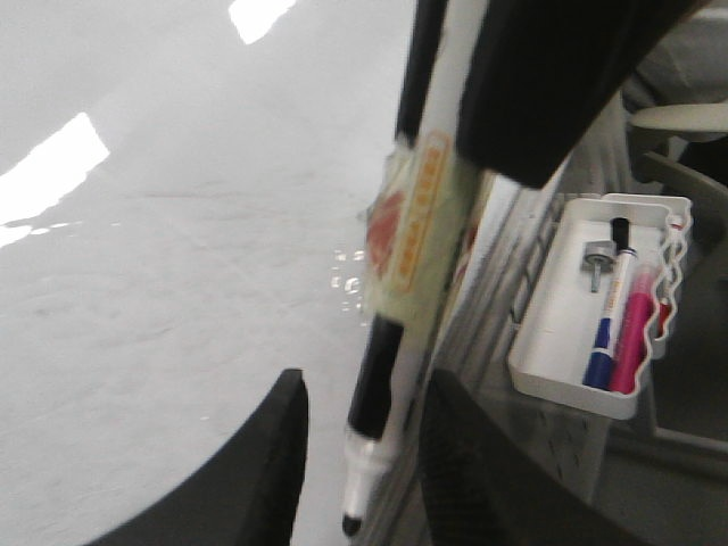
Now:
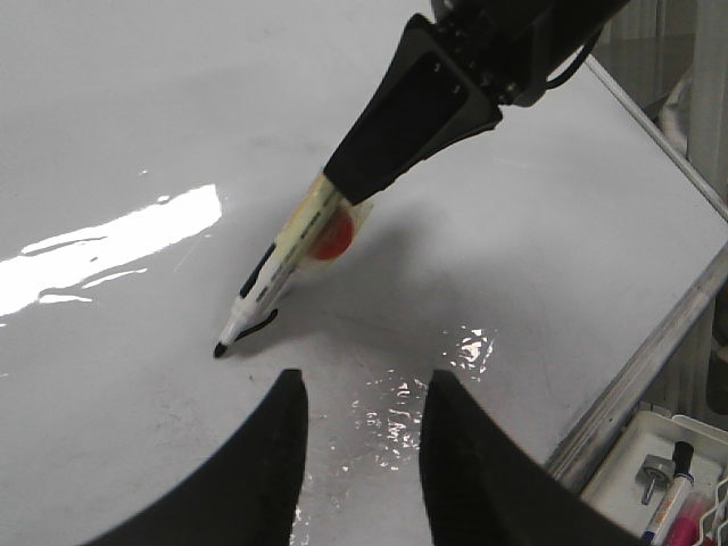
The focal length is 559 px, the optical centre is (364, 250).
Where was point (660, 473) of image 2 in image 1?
[602, 257]
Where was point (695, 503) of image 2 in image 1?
[643, 275]
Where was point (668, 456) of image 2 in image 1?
[606, 237]
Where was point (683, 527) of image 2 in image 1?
[637, 302]
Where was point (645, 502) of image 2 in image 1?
[595, 290]
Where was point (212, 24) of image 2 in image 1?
out of view
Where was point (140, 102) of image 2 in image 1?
out of view
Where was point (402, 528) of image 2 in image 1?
hidden
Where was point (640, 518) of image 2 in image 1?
[594, 307]
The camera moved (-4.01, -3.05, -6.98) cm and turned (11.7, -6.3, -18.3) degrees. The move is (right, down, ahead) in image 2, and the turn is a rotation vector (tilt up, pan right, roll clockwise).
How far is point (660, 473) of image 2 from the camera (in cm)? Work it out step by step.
In image 1: (602, 257)
Lens distortion: small
Corrected for the turn = (602, 257) rotated by (-11.7, 6.3, 18.3) degrees = (654, 468)
Shift in x = 654 - 660 = -6 px, too small to triangulate
Depth by eye ≈ 49.6 cm
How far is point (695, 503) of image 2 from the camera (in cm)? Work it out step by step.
In image 1: (643, 275)
Lens distortion: small
Corrected for the turn = (643, 275) rotated by (-11.7, 6.3, 18.3) degrees = (696, 504)
Shift in x = 696 - 695 = 1 px, too small to triangulate
Depth by eye ≈ 47.1 cm
